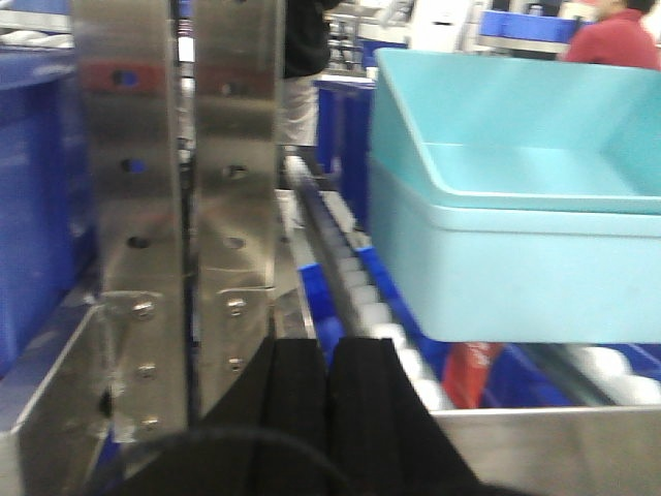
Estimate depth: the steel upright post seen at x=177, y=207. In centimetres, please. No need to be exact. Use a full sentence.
The steel upright post seen at x=177, y=207 has a depth from the camera of 30 centimeters.
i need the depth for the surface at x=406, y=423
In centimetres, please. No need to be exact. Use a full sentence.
Along the camera's viewing axis, the surface at x=406, y=423 is 9 centimeters out.
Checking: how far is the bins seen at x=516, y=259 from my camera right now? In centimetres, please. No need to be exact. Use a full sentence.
The picture puts the bins seen at x=516, y=259 at a depth of 35 centimeters.
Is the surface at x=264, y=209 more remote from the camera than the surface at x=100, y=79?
yes
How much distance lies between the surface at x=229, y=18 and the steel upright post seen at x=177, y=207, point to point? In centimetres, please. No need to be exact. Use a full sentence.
The distance from the surface at x=229, y=18 to the steel upright post seen at x=177, y=207 is 11 centimeters.
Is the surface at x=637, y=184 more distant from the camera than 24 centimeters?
yes
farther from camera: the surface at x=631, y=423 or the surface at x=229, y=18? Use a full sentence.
Between the surface at x=631, y=423 and the surface at x=229, y=18, the greater distance from the camera belongs to the surface at x=631, y=423.
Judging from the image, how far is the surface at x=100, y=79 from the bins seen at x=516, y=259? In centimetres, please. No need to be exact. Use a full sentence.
Measured point to point, the surface at x=100, y=79 and the bins seen at x=516, y=259 are 28 centimeters apart.
